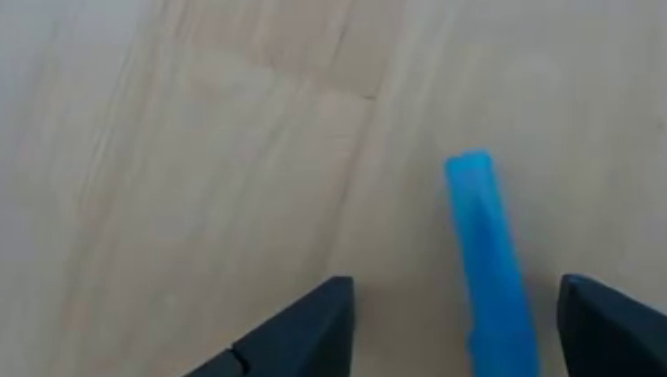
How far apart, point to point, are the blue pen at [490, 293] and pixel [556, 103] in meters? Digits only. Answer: 0.040
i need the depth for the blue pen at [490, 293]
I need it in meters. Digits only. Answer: 0.106
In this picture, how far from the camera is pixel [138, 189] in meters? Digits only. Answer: 0.116
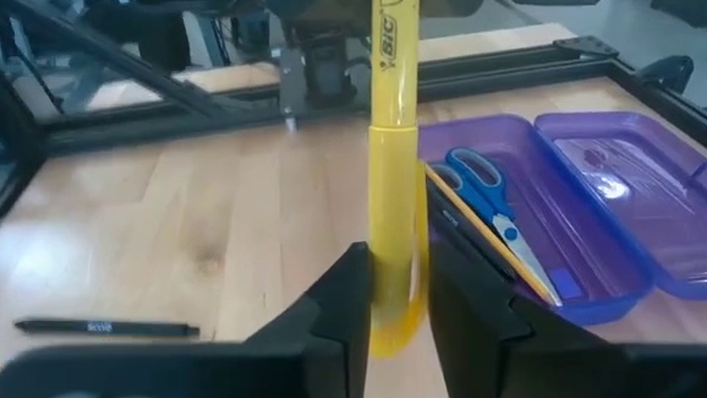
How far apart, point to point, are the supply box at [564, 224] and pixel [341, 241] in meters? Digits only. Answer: 0.188
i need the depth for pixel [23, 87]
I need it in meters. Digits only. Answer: 0.457
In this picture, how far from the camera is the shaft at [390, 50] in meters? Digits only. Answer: 0.085
